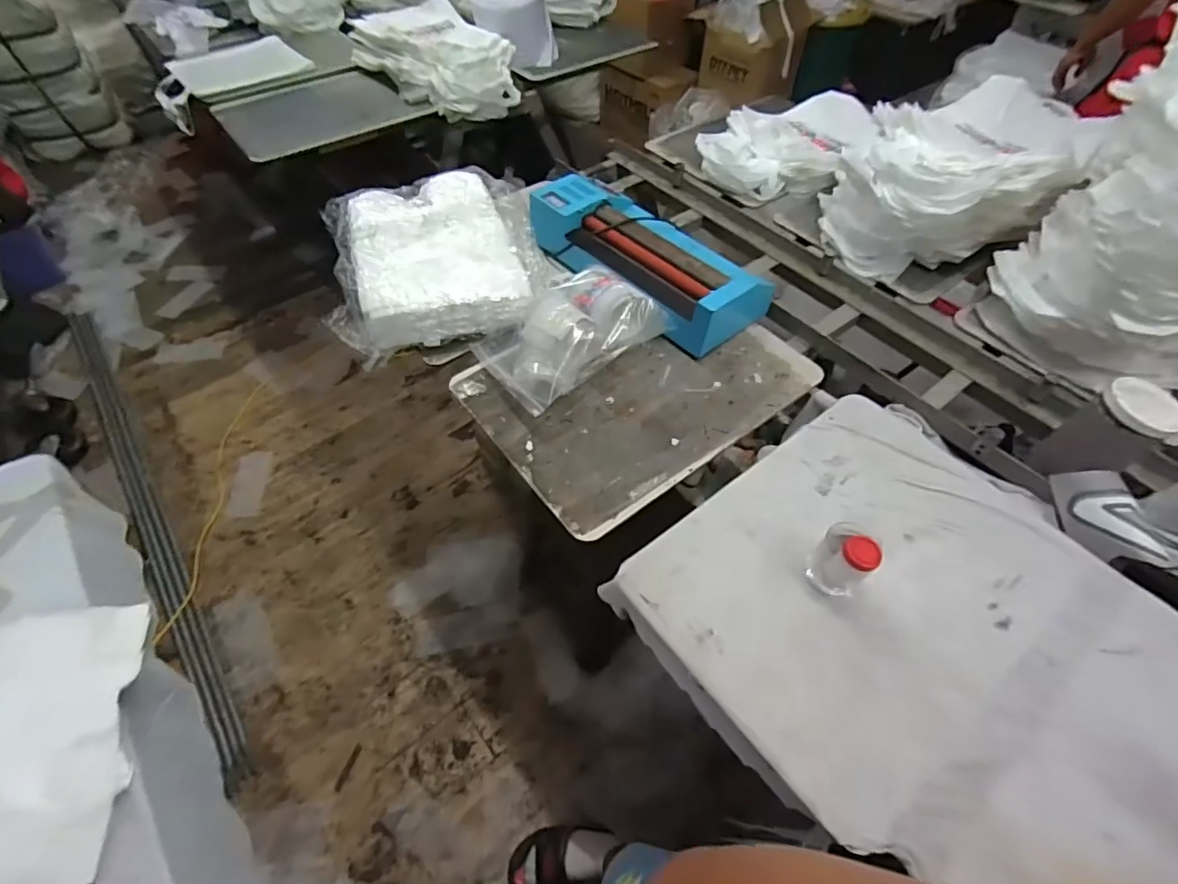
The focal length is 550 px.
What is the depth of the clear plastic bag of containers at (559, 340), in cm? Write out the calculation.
Edges: (498, 381), (638, 289)
Physical size ~ 30.5 cm
Size in pixels = sqrt((638 - 498)**2 + (381 - 289)**2) = 168 px
Distance from the camera = focal length * physical size / size in pixels = 550 * 30.5 / 168 = 99.9 cm
